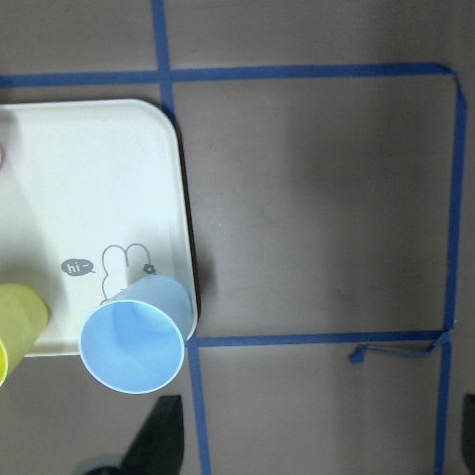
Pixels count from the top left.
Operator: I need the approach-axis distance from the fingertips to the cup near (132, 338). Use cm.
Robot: 22.4 centimeters.
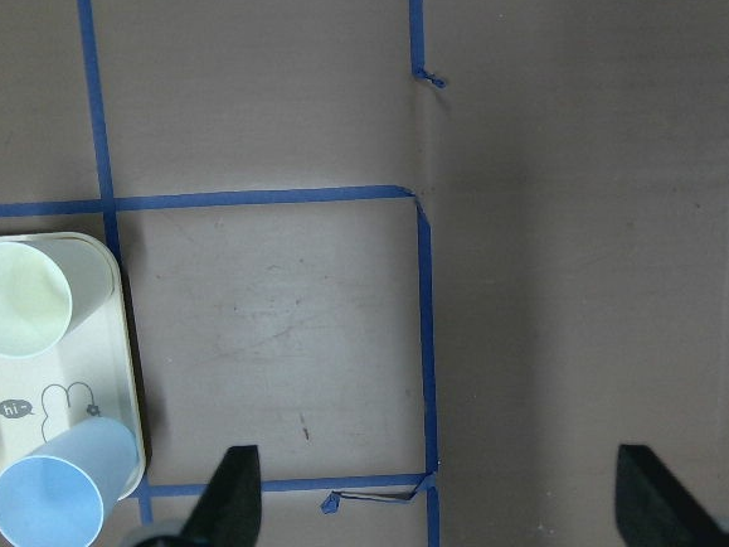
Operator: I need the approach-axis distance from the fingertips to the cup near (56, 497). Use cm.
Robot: 26.3 centimeters.
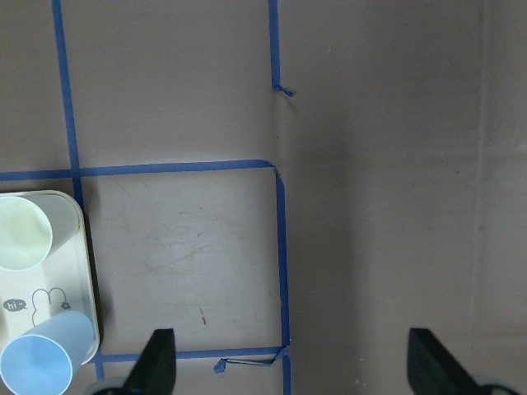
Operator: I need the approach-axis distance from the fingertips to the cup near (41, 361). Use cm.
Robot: 26.4 centimeters.
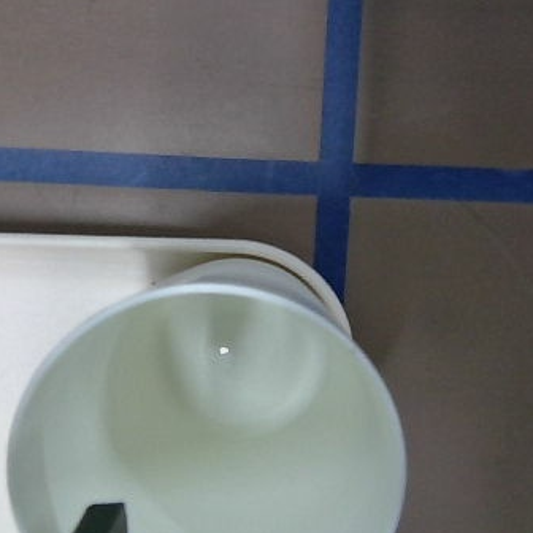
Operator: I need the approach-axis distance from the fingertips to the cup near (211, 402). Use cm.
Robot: 6.6 centimeters.
